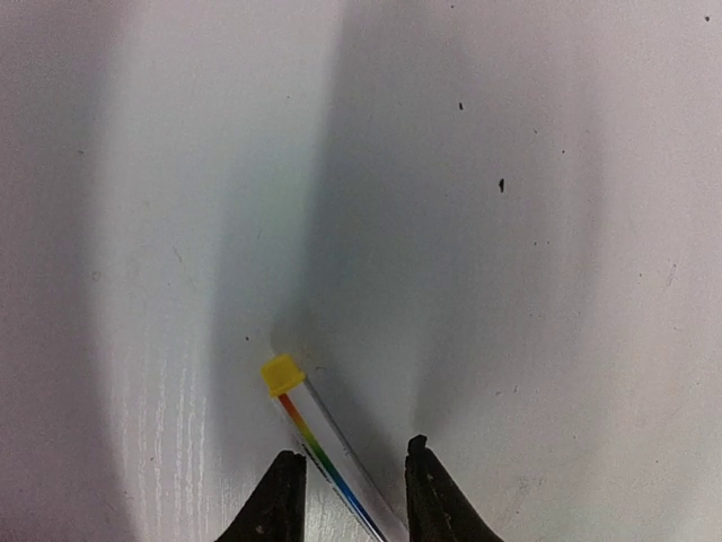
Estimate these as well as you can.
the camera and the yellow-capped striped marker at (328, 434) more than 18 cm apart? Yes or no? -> No
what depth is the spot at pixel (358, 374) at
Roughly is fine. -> 10 cm
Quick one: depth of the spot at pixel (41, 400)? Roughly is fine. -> 10 cm
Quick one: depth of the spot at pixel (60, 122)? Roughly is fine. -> 10 cm
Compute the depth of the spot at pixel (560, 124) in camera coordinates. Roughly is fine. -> 10 cm
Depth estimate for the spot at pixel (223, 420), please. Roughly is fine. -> 10 cm
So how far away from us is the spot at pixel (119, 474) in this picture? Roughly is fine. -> 10 cm
